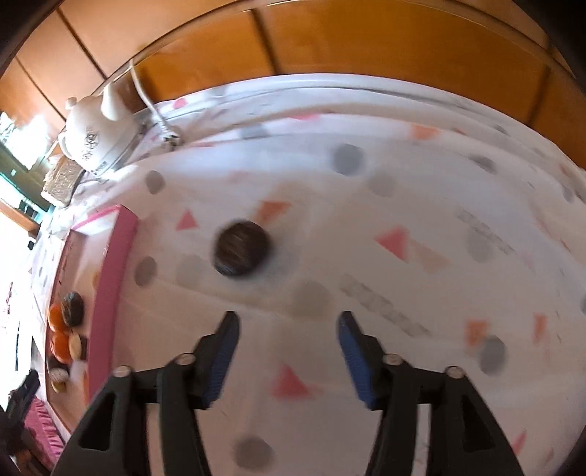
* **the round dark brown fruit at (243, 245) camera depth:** 15.2 centimetres
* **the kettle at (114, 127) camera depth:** 26.3 centimetres
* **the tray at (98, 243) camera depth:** 23.2 centimetres
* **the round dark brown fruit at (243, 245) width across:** 4.3 centimetres
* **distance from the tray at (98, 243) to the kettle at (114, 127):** 21.9 centimetres
